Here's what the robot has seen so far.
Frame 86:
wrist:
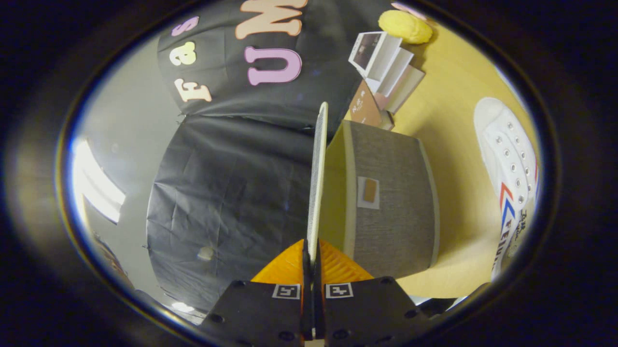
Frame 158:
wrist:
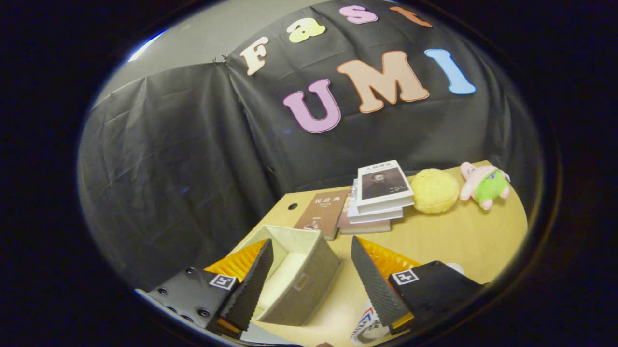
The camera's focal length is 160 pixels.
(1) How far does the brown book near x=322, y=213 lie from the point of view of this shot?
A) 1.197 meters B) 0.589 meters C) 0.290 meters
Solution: B
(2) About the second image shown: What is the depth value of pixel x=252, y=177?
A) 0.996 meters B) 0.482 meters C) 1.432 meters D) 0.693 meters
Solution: A
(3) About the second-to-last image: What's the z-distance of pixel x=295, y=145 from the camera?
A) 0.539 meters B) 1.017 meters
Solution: B
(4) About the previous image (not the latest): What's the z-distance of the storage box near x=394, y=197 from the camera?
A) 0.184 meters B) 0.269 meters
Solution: A
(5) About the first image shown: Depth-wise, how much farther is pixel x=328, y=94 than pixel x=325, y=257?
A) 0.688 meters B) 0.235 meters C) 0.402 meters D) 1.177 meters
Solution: A
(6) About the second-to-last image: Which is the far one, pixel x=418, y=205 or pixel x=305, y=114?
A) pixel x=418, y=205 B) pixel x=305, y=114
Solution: B
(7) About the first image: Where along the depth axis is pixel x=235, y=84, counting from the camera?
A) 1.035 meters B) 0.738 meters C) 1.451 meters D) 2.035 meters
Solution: B
